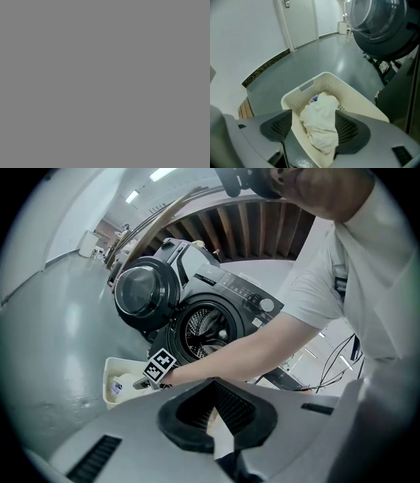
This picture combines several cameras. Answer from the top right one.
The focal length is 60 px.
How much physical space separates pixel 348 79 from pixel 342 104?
0.815 ft

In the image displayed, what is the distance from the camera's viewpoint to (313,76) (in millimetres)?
504

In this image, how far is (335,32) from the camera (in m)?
2.42

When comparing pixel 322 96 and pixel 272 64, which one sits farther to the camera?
pixel 272 64

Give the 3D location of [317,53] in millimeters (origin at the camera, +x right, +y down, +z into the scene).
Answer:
(42, -456, 814)

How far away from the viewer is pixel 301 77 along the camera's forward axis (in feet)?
1.66

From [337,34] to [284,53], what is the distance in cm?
298.4

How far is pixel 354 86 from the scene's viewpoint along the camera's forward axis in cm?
39.4

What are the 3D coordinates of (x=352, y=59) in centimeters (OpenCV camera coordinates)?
(46.5, -30.2, 63.5)

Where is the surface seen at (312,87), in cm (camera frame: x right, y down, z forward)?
(-1.1, 1.8, 28.1)

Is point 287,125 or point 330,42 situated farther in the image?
point 330,42

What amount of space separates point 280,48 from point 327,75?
0.97 m

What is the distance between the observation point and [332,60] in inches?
25.43

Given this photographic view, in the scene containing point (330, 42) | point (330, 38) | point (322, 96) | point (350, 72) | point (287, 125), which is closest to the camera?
point (287, 125)

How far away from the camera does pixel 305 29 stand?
1006 millimetres

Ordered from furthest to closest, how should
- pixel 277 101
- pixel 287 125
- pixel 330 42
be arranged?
pixel 330 42 > pixel 277 101 > pixel 287 125

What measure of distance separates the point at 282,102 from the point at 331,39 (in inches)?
80.36

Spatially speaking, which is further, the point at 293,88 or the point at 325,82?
the point at 293,88

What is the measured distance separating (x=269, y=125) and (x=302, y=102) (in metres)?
0.26

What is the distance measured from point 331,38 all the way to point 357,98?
201.6cm

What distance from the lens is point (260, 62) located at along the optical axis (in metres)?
0.61

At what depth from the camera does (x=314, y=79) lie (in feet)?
0.87

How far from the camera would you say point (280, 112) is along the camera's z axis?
0.209 feet
